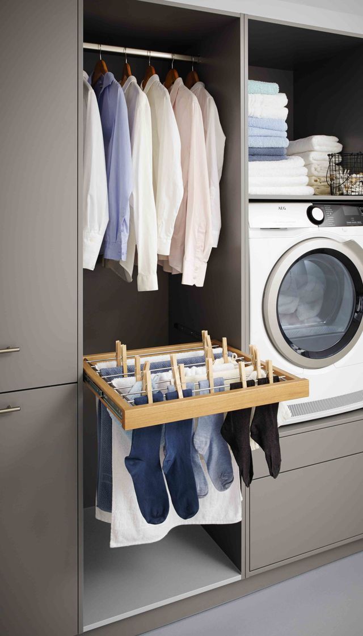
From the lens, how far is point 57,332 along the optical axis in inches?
65.0

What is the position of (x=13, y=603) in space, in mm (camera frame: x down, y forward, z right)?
(921, 1660, -542)

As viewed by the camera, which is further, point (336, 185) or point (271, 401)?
point (336, 185)

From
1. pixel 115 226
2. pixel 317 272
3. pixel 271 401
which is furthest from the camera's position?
pixel 317 272

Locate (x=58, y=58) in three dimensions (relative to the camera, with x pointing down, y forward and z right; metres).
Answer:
(-0.79, 1.57, -0.37)

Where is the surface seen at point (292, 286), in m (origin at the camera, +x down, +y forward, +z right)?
(-0.13, 2.10, 0.45)

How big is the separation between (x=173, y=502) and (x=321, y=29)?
72.3 inches

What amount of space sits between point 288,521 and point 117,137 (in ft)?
5.34

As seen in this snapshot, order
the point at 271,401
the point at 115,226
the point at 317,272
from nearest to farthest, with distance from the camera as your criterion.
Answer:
the point at 271,401
the point at 115,226
the point at 317,272

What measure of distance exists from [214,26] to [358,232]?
0.99 meters

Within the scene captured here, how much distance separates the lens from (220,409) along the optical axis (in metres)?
1.45

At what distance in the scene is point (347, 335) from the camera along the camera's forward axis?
2229 mm

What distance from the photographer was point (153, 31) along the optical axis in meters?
1.99

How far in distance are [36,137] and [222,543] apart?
1.74 meters

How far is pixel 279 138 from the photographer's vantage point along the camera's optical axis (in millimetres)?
2078

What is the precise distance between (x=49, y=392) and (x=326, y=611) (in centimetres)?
137

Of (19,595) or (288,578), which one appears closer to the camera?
(19,595)

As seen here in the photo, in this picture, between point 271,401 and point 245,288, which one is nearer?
point 271,401

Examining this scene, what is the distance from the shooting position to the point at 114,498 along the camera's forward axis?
1547 millimetres

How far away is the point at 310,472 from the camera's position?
2125mm

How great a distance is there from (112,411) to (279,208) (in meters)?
1.05

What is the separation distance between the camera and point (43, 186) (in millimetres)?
1581

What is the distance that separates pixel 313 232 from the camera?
205 centimetres
